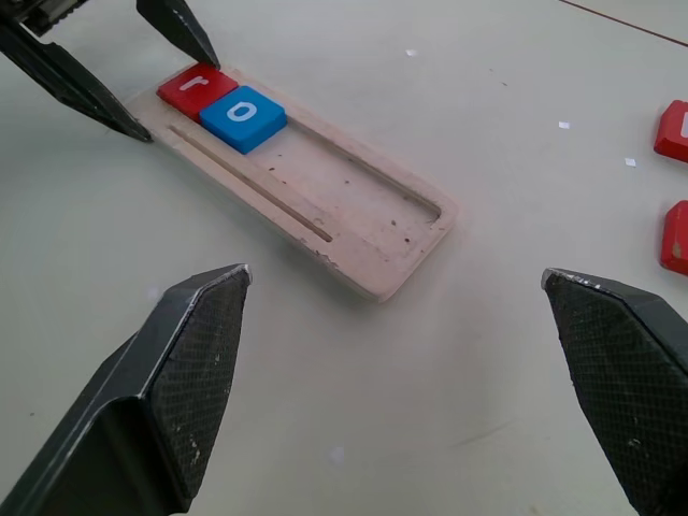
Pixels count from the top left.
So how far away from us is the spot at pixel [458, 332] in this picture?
15.9 cm
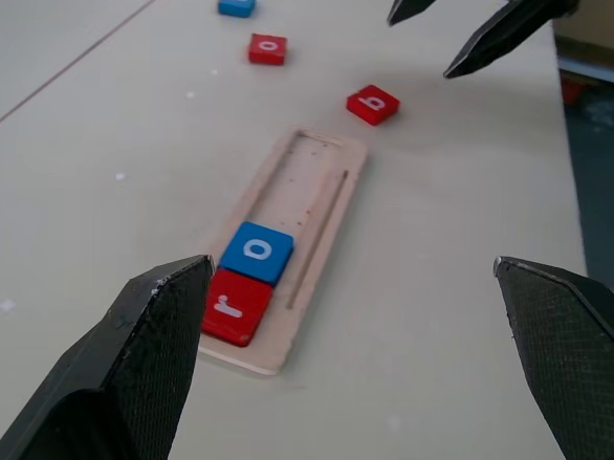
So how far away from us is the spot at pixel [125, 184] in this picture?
24.9 cm
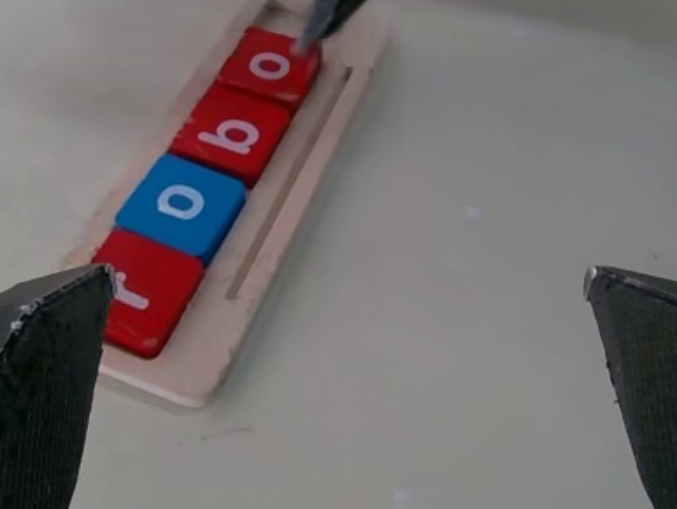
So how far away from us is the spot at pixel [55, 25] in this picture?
26.1 cm
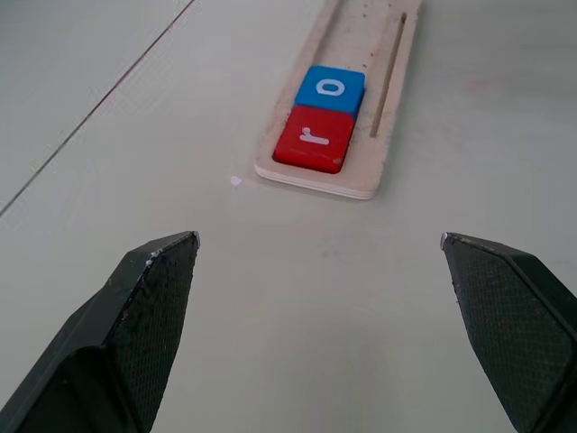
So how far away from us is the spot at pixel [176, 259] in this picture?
8.5 cm
